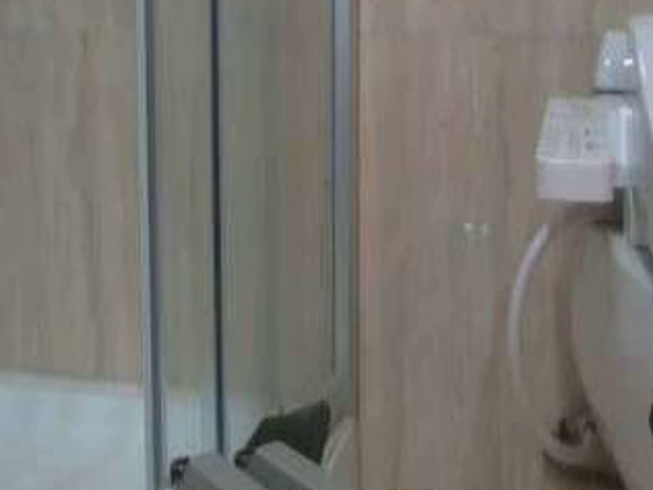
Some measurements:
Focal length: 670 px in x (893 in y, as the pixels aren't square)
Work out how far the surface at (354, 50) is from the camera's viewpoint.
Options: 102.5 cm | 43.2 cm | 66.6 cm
102.5 cm
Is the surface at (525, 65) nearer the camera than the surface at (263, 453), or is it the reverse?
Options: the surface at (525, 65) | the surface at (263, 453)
the surface at (263, 453)
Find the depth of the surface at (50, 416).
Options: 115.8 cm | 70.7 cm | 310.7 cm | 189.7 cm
115.8 cm
